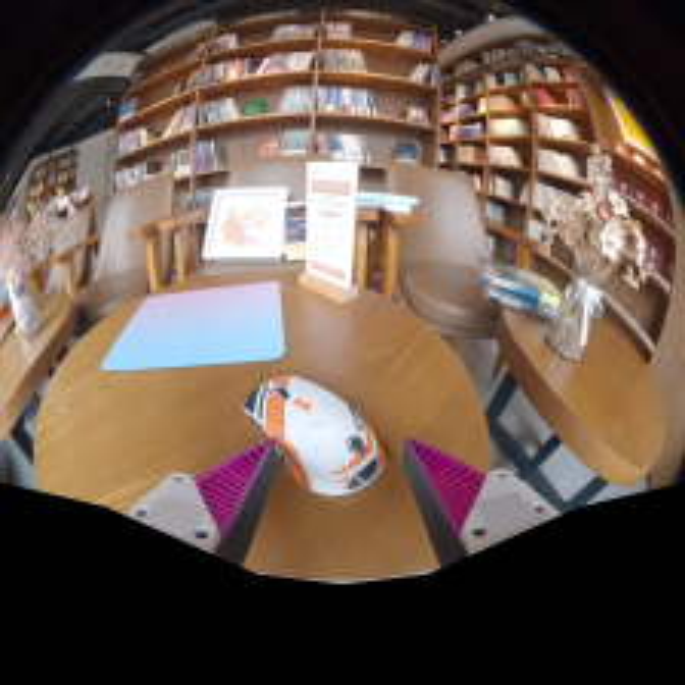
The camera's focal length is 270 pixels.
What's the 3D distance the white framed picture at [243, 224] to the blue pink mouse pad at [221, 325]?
66.9 cm
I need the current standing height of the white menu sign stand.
19.5 cm
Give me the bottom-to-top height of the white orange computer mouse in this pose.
4.9 cm
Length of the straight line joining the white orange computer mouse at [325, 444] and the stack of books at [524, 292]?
49.7 cm
